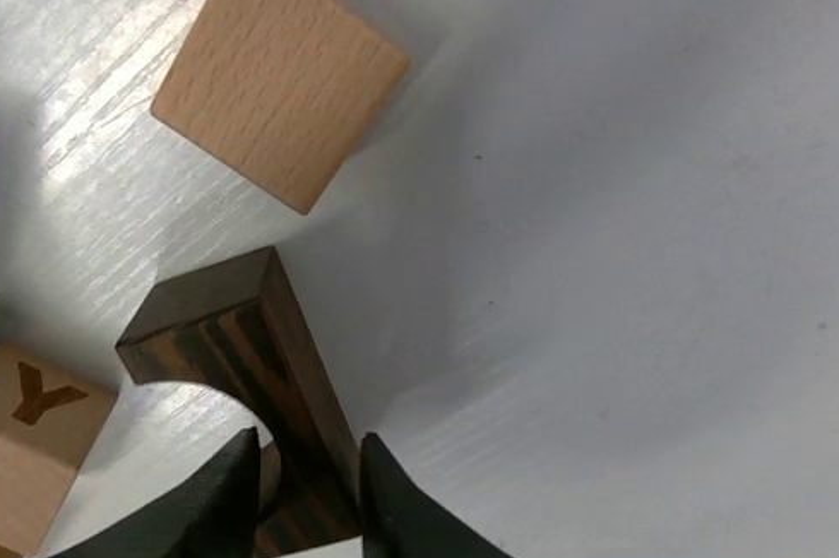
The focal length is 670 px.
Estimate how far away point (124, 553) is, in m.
0.080
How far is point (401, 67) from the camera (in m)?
0.099
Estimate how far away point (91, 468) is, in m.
0.174
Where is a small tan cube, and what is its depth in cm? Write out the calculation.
Location: (279, 77)
Edge pixels: (195, 21), (361, 133)
Size in pixels = √((361 − 195)² + (133 − 21)²) = 200 px
Real size ≈ 2.9 cm
Depth = focal length × real size ÷ size in pixels = 670 × 2.9 ÷ 200 = 9.7 cm
